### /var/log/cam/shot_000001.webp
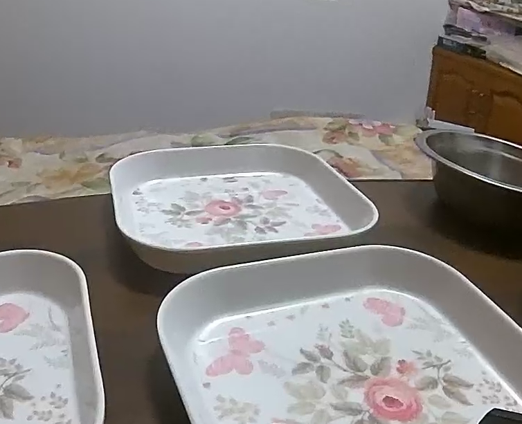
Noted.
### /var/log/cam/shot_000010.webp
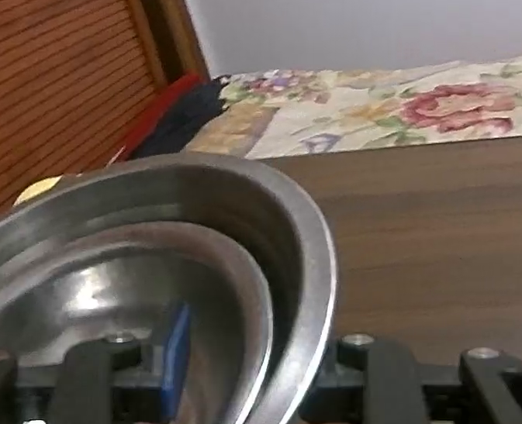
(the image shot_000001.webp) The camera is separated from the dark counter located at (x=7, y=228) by 30.0 cm.
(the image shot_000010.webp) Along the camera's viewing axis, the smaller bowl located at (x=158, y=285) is 17.3 cm out.
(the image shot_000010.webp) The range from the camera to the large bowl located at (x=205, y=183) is 17.2 cm.
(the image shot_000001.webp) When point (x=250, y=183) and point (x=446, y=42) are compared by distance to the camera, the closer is point (x=250, y=183).
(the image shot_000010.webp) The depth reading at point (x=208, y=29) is 241.5 cm.
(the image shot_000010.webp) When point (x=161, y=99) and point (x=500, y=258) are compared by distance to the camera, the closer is point (x=500, y=258).
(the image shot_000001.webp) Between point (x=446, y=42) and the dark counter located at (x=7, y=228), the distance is 219.3 cm.
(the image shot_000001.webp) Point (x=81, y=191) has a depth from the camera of 99.3 cm.
